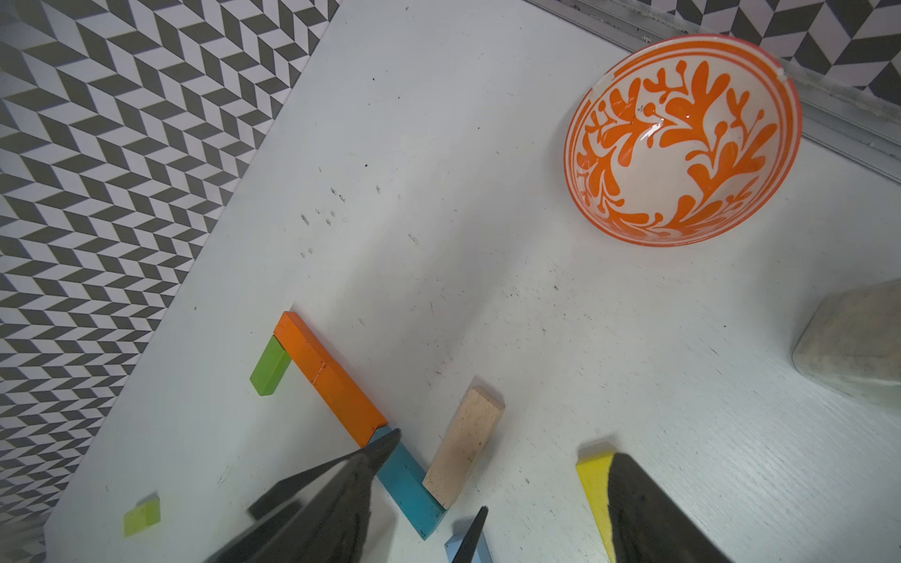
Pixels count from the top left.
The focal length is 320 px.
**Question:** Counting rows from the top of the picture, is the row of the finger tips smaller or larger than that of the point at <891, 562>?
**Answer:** smaller

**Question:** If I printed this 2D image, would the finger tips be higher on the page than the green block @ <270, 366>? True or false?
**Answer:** false

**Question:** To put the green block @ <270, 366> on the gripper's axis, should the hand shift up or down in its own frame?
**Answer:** down

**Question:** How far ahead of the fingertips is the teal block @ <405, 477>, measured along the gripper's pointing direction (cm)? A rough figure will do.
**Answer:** 11cm

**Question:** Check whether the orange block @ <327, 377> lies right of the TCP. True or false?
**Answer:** false

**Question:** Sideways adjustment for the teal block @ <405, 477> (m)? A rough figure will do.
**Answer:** left 0.06m

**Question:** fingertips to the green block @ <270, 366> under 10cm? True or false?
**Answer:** false

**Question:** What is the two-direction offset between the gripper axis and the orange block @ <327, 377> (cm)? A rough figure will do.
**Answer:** left 14cm, down 13cm

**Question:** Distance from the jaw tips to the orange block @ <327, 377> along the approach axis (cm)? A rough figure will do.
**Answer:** 18cm

